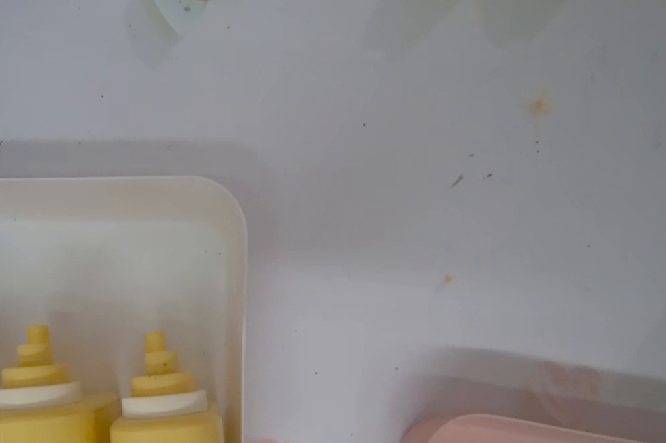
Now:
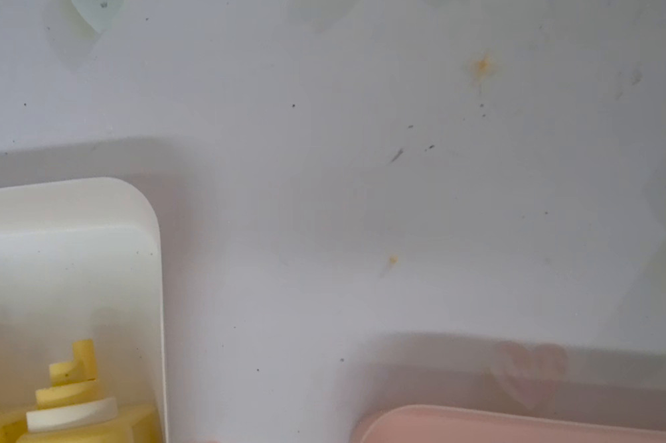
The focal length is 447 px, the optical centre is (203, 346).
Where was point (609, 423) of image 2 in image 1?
[634, 442]
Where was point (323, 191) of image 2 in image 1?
[388, 208]
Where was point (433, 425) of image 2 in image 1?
[478, 435]
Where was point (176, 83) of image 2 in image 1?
[253, 91]
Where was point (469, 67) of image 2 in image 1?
[528, 105]
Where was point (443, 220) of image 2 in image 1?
[496, 244]
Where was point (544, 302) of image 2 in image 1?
[583, 328]
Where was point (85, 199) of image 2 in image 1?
[165, 195]
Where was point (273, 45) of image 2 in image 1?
[349, 65]
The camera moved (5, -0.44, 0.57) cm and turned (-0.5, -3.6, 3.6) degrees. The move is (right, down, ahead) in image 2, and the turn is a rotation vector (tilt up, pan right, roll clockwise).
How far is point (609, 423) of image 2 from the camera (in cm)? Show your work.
In image 1: (634, 442)
Lens distortion: small, but non-square pixels can throw off triangulation
Depth: about 22.4 cm
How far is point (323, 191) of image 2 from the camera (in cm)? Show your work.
In image 1: (388, 208)
Lens distortion: small, but non-square pixels can throw off triangulation
Depth: about 23.6 cm
